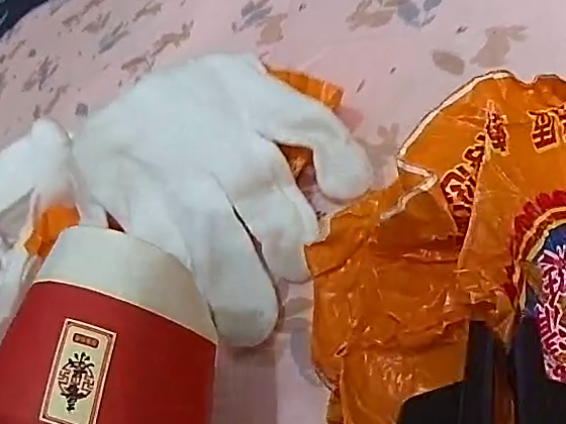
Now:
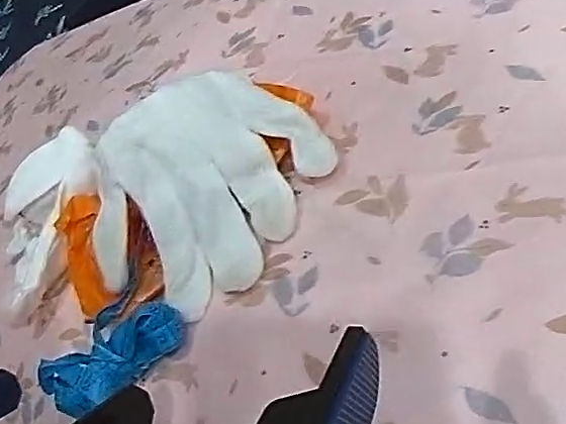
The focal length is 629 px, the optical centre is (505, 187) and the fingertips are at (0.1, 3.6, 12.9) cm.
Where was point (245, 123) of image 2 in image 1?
[254, 126]
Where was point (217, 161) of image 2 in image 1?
[219, 174]
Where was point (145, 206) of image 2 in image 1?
[130, 229]
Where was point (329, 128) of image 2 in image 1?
[362, 131]
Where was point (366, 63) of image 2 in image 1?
[409, 45]
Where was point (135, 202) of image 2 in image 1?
[119, 223]
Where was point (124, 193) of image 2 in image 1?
[105, 212]
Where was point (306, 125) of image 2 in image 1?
[332, 130]
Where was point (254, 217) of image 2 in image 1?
[266, 249]
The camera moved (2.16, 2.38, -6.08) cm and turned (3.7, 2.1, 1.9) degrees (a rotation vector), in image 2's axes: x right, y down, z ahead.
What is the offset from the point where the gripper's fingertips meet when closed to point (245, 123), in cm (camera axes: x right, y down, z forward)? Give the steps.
Same point in image 1: (254, 126)
Lens distortion: noticeable, but triangulation still works here
With the camera's turn undone = (254, 126) rotated by (-3.7, -2.1, -1.9) degrees = (227, 175)
Disparity in y = 175 - 123 = 52 px
Pixels from centre = 175 - 187 = -12 px
Depth = (focal length * move down - pixels from centre * move ahead) / disparity = (629 * 2.38 - (-12) * (-6.08)) / 52 = (1497.02 - 72.96) / 52 = 1424.06 / 52 = 27.4 cm
Right of the camera: about -12.2 cm
Down from the camera: about -3.0 cm
Offset = (right, down, depth) - fingertips = (-12.2, -3.0, 27.4) - (0.1, 3.6, 12.9) = (-12.3, -6.6, 14.5) cm
Would closing now pinch that exact spot? no
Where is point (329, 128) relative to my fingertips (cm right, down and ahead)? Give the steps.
Same point in image 1: (362, 131)
Lens distortion: small
With the camera's turn undone = (362, 131) rotated by (-3.7, -2.1, -1.9) degrees = (337, 177)
Disparity in y = 177 - 128 = 49 px
Pixels from centre = 177 - 187 = -10 px
Depth = (focal length * move down - pixels from centre * move ahead) / disparity = (629 * 2.38 - (-10) * (-6.08)) / 49 = (1497.02 - 60.8) / 49 = 1436.22 / 49 = 29.3 cm
Right of the camera: about -8.5 cm
Down from the camera: about -2.9 cm
Offset = (right, down, depth) - fingertips = (-8.5, -2.9, 29.3) - (0.1, 3.6, 12.9) = (-8.6, -6.5, 16.4) cm
Would closing now pinch that exact spot? no
